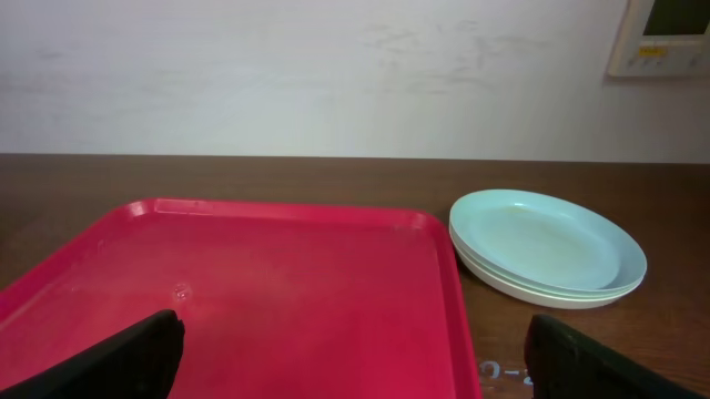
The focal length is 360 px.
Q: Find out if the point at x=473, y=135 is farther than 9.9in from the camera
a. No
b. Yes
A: b. Yes
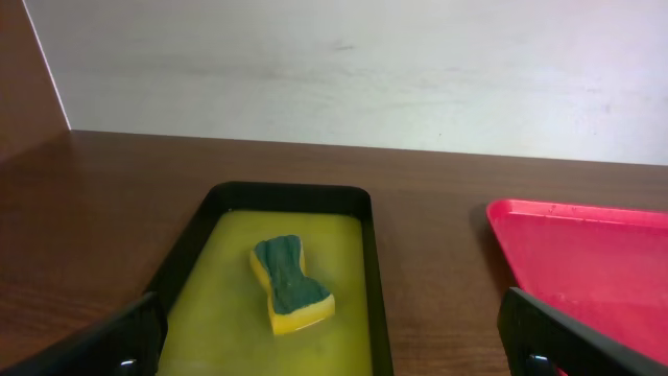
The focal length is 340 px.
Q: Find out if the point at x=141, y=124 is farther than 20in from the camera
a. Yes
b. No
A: a. Yes
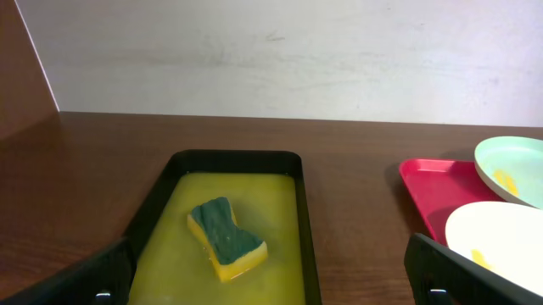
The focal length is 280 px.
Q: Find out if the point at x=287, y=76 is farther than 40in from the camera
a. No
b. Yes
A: a. No
